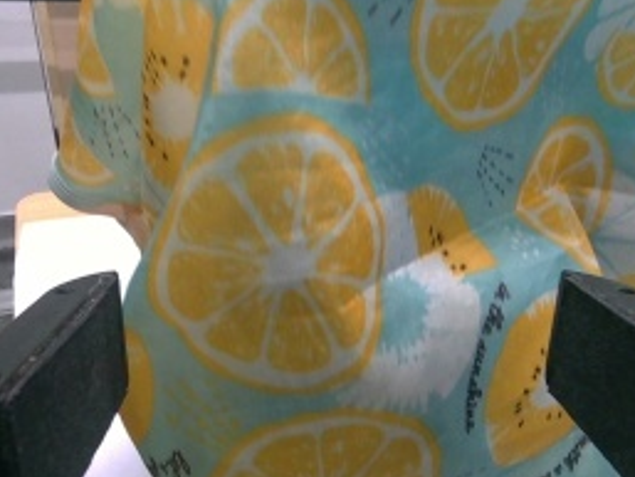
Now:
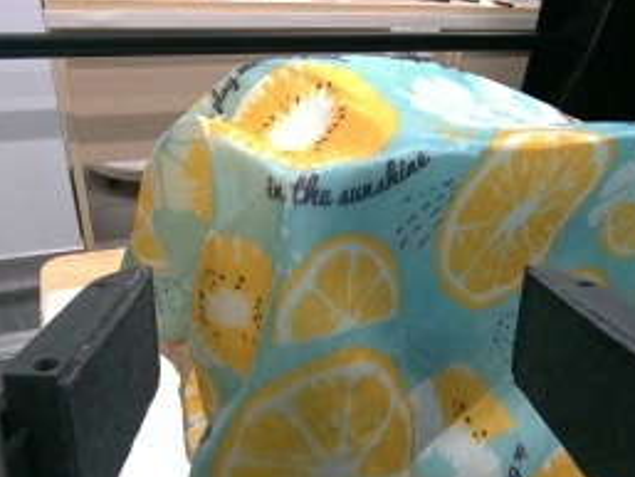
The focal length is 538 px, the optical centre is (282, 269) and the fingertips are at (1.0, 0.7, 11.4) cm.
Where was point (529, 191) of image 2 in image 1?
out of view
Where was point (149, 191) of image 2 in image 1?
out of view
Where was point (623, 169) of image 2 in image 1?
out of view
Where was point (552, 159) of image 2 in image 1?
out of view
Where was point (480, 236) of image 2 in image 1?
[462, 31]
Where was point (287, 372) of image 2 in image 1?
[230, 128]
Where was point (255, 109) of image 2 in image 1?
out of view
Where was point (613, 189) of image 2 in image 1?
[615, 5]
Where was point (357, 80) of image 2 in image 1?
out of view
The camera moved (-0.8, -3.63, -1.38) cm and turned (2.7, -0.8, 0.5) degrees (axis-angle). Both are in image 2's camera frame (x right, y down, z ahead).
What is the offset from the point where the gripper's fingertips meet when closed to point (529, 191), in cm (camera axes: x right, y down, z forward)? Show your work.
In image 1: out of view, so can't triangulate
Depth by eye: about 12.6 cm
Right of the camera = (x - centre x) * depth / focal length = (529 - 282) * 12.6 / 538 = 5.8 cm
Down from the camera = (y - centre y) * depth / focal length = (191 - 269) * 12.6 / 538 = -1.8 cm
From the fingertips = (right, down, depth) - fingertips = (5.8, -1.8, 12.6) - (1.0, 0.7, 11.4) = (4.8, -2.5, 1.2) cm
Between the fingers? no
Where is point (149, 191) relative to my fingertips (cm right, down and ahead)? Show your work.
In image 1: out of view, so can't triangulate
Depth by eye: about 13.9 cm
Right of the camera = (x - centre x) * depth / focal length = (149 - 282) * 13.9 / 538 = -3.4 cm
Down from the camera = (y - centre y) * depth / focal length = (191 - 269) * 13.9 / 538 = -2.0 cm
From the fingertips = (right, down, depth) - fingertips = (-3.4, -2.0, 13.9) - (1.0, 0.7, 11.4) = (-4.4, -2.7, 2.5) cm
Between the fingers? no
